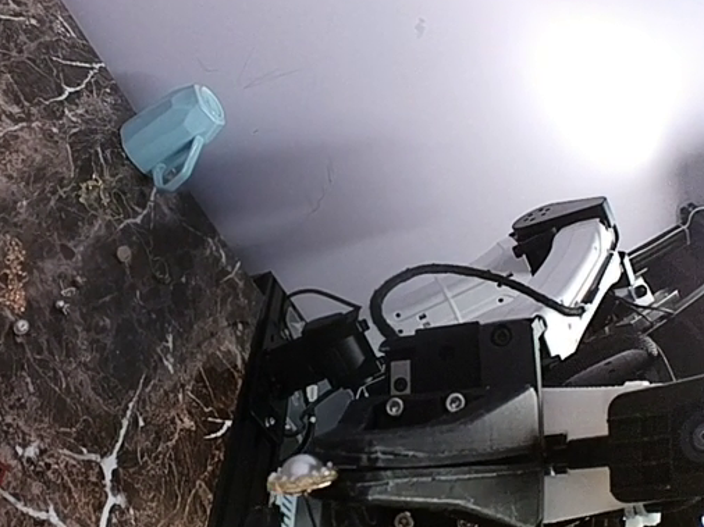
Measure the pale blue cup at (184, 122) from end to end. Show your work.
Real span ~ 12.3 cm
Opposite edges: (139, 168), (213, 94)
Apparent span = sqrt((213 - 139)**2 + (168 - 94)**2) = 105 px
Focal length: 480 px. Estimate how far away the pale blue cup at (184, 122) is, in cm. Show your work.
Distance from the camera = focal length * real span / apparent span = 480 * 12.3 / 105 = 56.2 cm
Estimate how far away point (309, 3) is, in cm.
58.1
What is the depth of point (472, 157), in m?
0.671
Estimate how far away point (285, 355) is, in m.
0.574
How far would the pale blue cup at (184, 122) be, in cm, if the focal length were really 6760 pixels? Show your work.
Distance from the camera = focal length * real span / apparent span = 6760 * 12.3 / 105 = 791.9 cm
